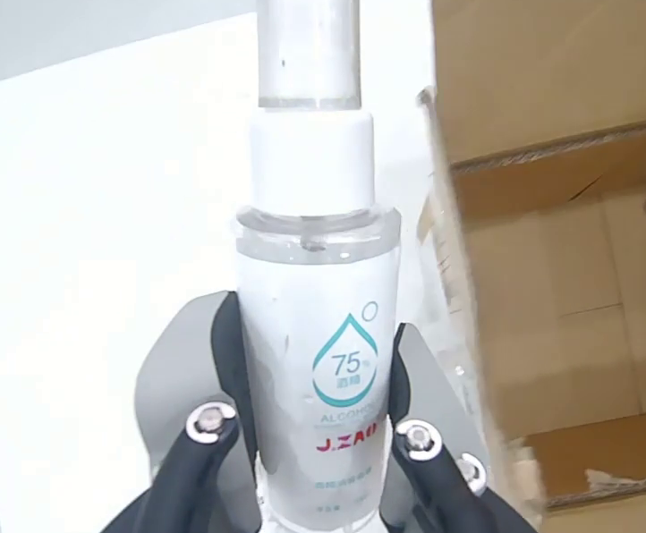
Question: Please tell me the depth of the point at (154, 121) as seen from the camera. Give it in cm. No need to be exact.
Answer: 50 cm.

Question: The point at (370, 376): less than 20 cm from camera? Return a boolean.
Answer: True

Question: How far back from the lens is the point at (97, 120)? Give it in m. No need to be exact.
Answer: 0.50 m.

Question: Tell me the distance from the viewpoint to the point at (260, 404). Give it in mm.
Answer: 111 mm.

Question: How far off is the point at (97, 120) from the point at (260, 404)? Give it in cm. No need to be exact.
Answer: 50 cm.

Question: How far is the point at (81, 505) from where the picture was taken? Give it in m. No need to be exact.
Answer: 0.43 m.

